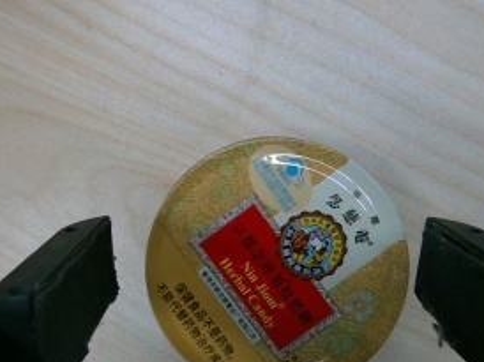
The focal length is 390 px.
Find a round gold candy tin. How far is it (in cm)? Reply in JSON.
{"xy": [276, 260], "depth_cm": 10.1}
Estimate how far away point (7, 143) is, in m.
0.125
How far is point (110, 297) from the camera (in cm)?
9.1
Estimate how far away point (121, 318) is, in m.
0.128
